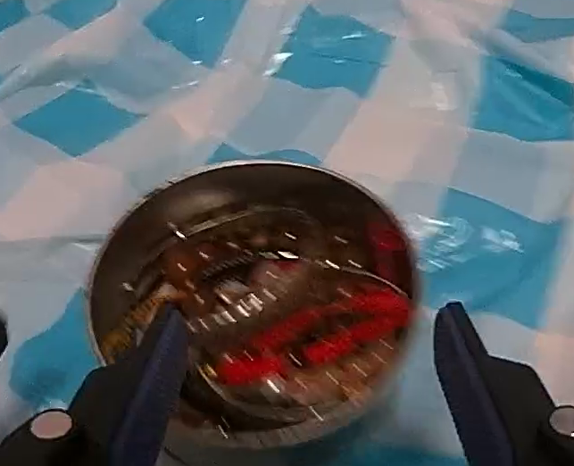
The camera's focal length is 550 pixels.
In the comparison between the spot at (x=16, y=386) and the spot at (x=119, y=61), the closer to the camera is the spot at (x=16, y=386).
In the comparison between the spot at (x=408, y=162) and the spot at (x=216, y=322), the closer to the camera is the spot at (x=216, y=322).
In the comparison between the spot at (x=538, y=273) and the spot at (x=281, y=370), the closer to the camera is the spot at (x=281, y=370).
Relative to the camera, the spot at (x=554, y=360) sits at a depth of 165 millimetres.
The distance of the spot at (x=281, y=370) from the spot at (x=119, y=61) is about 221 millimetres.
